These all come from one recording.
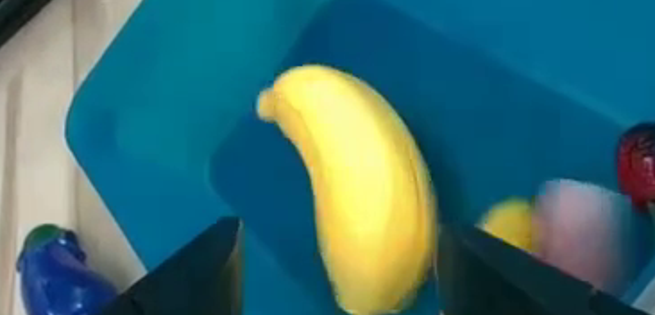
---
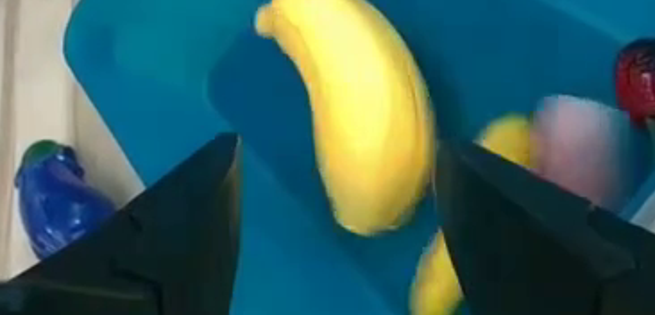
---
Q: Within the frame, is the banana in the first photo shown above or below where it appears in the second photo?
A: Below
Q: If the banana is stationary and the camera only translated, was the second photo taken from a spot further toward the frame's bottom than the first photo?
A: Yes
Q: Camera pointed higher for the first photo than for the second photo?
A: Yes
